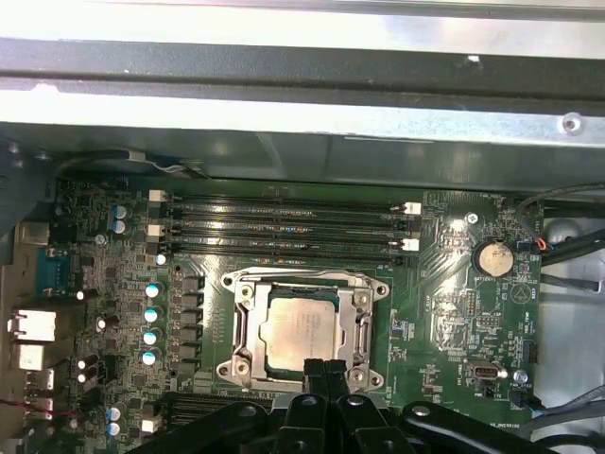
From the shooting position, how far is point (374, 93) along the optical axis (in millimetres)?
82

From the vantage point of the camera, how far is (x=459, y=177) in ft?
0.622

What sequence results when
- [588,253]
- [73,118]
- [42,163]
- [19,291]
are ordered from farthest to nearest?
[588,253]
[19,291]
[42,163]
[73,118]

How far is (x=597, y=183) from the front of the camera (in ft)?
0.593

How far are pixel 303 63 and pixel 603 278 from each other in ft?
0.848

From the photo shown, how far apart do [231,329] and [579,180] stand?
20.3 cm

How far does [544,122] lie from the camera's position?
3.17 inches

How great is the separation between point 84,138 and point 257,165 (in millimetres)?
78

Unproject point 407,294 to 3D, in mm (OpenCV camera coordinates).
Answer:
(65, 38, 228)

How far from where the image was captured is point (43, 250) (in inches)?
8.87

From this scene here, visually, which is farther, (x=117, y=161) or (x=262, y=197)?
(x=262, y=197)

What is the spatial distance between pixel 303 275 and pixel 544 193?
142mm

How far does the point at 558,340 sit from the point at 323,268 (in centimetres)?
15.9

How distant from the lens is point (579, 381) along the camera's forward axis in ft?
0.776

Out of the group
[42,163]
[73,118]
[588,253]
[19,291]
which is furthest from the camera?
[588,253]

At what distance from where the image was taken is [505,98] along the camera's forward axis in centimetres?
8.1

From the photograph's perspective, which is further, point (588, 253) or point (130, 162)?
point (588, 253)

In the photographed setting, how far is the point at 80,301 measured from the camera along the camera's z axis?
0.230 m

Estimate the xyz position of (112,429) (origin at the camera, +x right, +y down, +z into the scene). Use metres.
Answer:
(-0.114, 0.121, 0.225)

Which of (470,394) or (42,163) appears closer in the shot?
(42,163)

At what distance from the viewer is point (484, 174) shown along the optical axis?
7.12 inches

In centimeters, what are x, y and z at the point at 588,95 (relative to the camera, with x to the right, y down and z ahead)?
(6.1, -2.9, 7.9)

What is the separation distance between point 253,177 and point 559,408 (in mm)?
205
